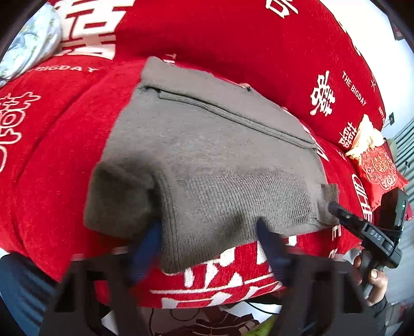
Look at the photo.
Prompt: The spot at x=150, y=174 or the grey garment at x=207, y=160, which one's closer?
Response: The spot at x=150, y=174.

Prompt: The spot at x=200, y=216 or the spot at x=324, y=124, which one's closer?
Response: The spot at x=200, y=216.

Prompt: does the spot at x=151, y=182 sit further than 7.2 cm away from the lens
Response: Yes.

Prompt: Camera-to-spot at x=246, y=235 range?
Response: Approximately 13.6 cm.

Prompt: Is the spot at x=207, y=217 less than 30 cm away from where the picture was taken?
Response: Yes.

